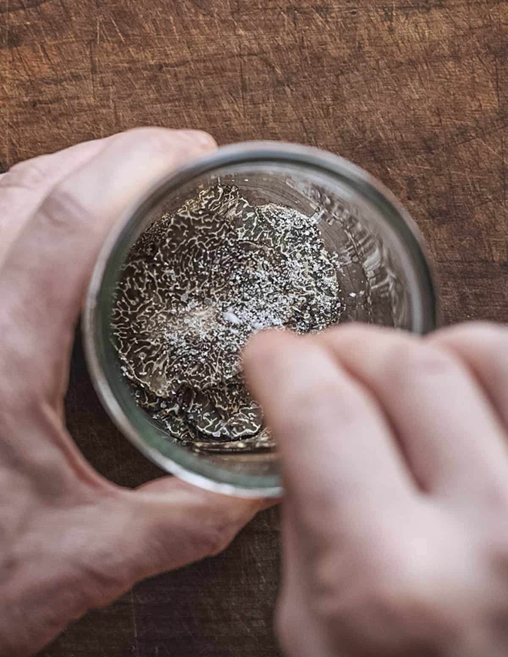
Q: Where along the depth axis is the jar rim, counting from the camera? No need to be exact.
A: 10 inches
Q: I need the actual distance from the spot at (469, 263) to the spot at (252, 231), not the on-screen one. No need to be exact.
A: 3 inches
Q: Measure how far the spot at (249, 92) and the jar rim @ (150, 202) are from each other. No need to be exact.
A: 3 inches
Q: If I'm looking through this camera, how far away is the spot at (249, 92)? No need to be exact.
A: 12 inches
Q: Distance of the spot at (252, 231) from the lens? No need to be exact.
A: 11 inches
